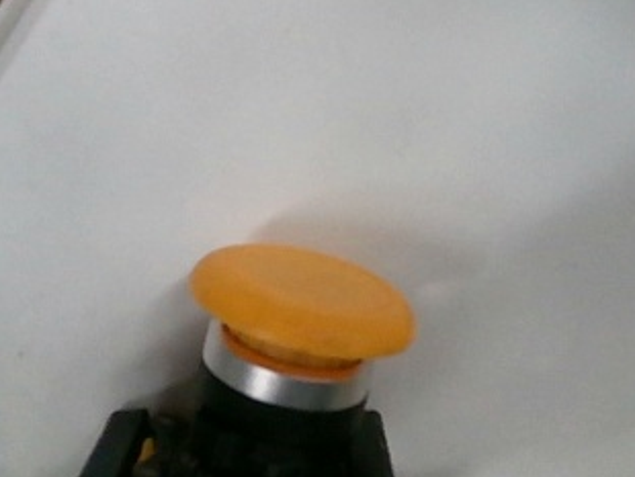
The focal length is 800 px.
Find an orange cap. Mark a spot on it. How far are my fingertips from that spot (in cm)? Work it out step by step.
Where the fingertips would meet: at (245, 451), depth: about 16.4 cm
Orange cap: at (300, 304), depth: about 13.1 cm
Forward = object depth - fingertip depth = 13.1 - 16.4 = -3.3 cm
Right of the fingertips: about 1.1 cm
Down from the fingertips: about -3.6 cm
Distance = sqrt(forward^2 + right^2 + down^2) = sqrt((-3.3)^2 + 1.1^2 + (-3.6)^2) = 5.0 cm
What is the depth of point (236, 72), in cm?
14.7
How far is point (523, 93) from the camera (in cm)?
14.9
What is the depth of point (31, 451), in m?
0.16
